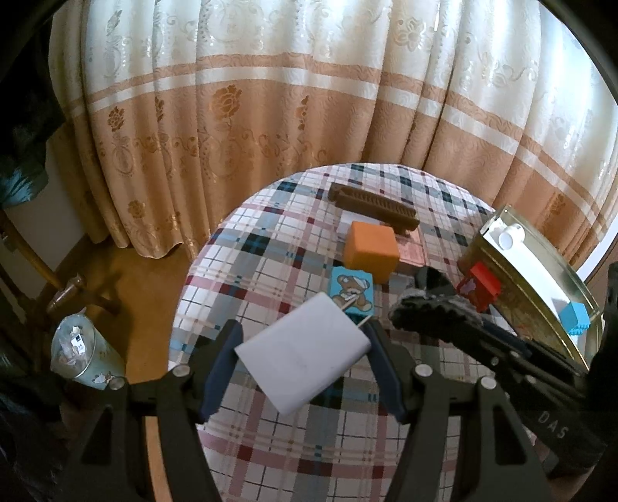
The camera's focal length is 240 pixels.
Give the range difference of the spot at pixel (x=168, y=132) relative to the white charger at (x=305, y=353). [centimeters] Roughly is fine.
Answer:
36
Find the depth of the spot at pixel (x=415, y=155). [centimeters] Roughly is fine.
Answer:
40
How much distance lies between the white charger at (x=305, y=353) and the spot at pixel (x=168, y=132), point to point? [centimeters] Roughly is fine.
Answer:
62
What's the distance from my viewpoint to the spot at pixel (x=302, y=267)? [centimeters] Roughly is fine.
Answer:
20
distance from the spot at pixel (x=262, y=247) to the spot at pixel (x=144, y=255)? [centimeters] Roughly is fine.
Answer:
90
which one is more distant the spot at pixel (x=323, y=273) or the spot at pixel (x=121, y=327)
Answer:
spot at pixel (x=121, y=327)
If I'm looking through this camera, how far away is the spot at pixel (x=262, y=247)? [centimeters] Roughly is fine.
Answer:
21
How far off is the spot at pixel (x=144, y=255) from whoever took this picture? [centimeters] Roughly is fine.
Answer:
85
